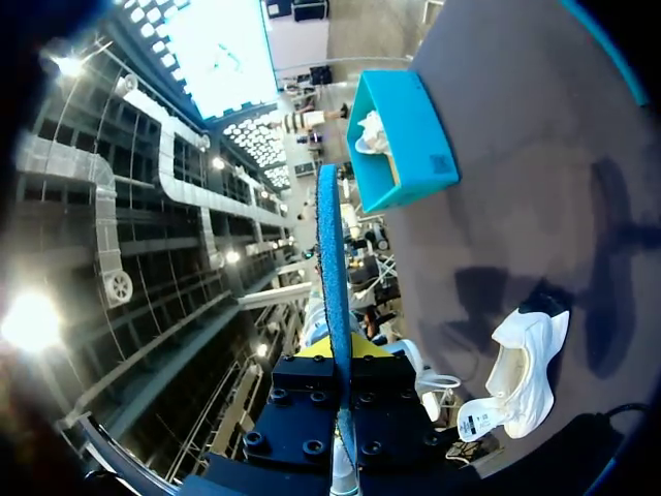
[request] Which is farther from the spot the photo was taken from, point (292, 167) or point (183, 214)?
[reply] point (292, 167)
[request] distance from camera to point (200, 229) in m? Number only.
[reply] 4.94
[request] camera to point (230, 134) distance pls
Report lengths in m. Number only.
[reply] 6.04
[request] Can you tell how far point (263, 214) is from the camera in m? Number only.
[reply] 7.19
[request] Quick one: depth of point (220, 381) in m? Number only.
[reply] 4.21
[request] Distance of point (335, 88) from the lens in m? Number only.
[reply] 4.01
